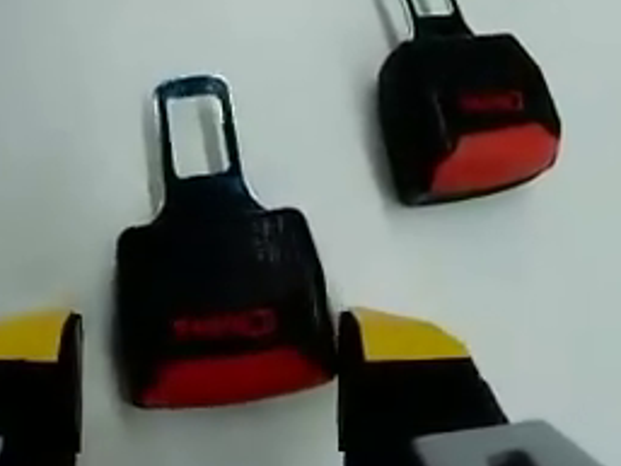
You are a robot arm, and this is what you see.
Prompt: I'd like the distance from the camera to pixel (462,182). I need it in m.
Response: 0.145

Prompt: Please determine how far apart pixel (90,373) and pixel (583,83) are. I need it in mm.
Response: 207

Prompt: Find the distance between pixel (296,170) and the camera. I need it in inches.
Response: 6.0

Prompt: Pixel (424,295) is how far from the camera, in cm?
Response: 15.3

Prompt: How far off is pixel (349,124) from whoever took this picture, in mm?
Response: 159

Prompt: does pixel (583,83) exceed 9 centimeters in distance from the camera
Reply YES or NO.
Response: YES

